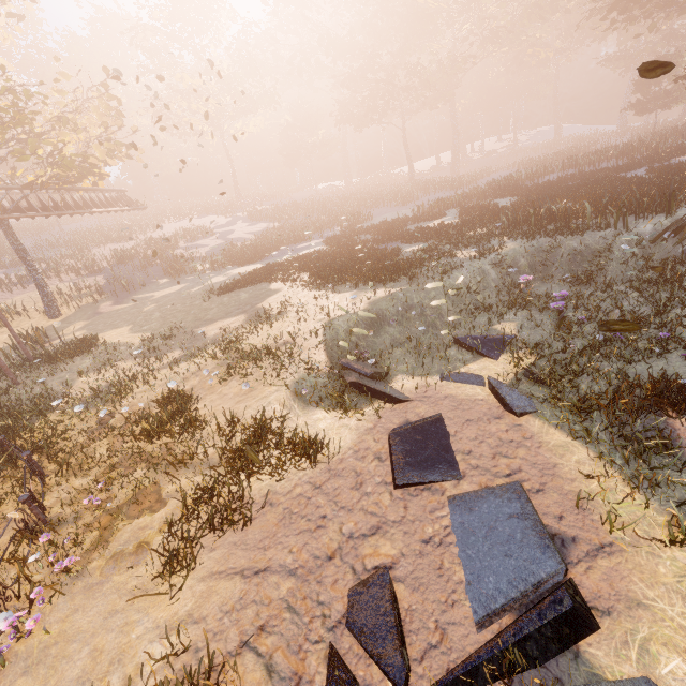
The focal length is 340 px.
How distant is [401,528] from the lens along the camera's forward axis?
16.3 ft

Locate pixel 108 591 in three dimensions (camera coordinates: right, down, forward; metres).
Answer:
(-3.31, 3.50, 4.84)

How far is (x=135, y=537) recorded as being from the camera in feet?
18.3

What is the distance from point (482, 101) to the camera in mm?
69375

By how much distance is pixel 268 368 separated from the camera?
31.7ft

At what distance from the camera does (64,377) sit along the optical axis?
12594mm

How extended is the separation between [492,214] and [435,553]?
1770 cm

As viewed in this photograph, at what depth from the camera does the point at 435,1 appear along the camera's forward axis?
3878 cm

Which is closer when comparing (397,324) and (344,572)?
(344,572)

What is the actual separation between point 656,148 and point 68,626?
4008 cm

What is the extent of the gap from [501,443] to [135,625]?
5869mm

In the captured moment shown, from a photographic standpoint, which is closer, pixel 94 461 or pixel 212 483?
pixel 212 483

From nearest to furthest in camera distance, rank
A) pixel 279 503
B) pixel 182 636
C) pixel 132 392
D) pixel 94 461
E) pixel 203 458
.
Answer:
pixel 182 636 → pixel 279 503 → pixel 203 458 → pixel 94 461 → pixel 132 392

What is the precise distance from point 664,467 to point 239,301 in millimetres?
15746

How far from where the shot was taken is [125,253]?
3253 cm

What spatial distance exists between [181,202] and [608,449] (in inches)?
3028

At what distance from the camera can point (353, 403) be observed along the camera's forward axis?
8.09m

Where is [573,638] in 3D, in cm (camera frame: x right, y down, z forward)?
(228, 291, 338)

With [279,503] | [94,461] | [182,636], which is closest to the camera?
[182,636]

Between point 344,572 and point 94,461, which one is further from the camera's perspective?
point 94,461

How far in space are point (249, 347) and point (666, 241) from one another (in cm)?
1390

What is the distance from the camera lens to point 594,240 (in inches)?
456

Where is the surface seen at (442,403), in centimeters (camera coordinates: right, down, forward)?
(211, 129, 729)
